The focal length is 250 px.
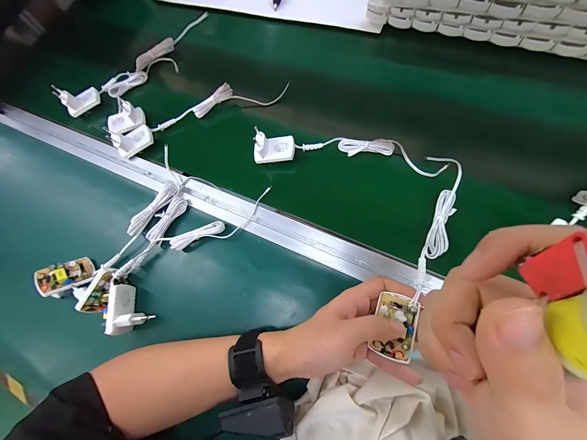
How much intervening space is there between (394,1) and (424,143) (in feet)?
0.775

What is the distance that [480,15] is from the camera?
367mm

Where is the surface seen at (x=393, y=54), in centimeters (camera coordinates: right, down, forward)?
(18.5, -30.7, 46.5)

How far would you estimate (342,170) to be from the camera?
1.306ft

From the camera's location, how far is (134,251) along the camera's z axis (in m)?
0.378

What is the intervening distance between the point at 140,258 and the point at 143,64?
15.54 inches

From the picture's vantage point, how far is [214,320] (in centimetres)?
33.6

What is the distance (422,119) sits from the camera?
48.2 centimetres

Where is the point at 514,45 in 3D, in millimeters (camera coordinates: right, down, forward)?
(333, -263, 379)

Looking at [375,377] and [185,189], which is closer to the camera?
[375,377]

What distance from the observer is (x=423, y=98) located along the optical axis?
0.472m

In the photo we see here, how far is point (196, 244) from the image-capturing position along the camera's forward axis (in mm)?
365

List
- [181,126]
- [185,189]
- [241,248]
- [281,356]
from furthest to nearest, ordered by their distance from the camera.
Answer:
[181,126] > [185,189] > [241,248] > [281,356]

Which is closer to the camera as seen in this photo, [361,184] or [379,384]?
[379,384]

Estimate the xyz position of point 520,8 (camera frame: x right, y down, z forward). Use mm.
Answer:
(303, -283, 336)

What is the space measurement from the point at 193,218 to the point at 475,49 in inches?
20.88

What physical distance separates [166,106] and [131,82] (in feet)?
0.279

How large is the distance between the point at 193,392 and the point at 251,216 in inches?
8.34

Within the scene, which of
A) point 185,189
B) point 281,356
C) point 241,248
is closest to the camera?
point 281,356

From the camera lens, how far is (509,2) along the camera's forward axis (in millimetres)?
335

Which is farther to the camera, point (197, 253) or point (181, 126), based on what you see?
point (181, 126)

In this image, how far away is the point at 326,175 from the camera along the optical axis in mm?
405

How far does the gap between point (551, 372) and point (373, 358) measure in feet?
0.632
